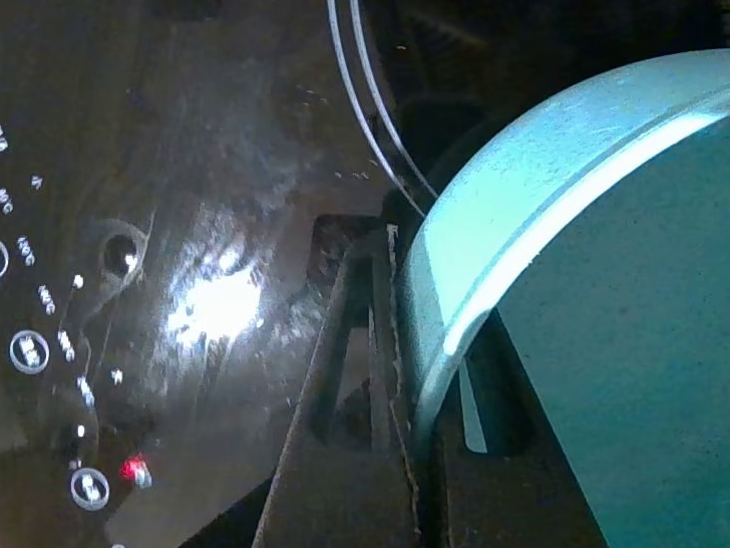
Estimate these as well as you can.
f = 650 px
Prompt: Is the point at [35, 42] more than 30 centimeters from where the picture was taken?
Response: no

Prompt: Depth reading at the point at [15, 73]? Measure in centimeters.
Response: 19.0 centimeters.

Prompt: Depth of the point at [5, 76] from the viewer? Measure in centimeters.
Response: About 19.0 centimeters.

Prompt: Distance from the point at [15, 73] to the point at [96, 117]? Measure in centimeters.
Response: roughly 2.8 centimeters

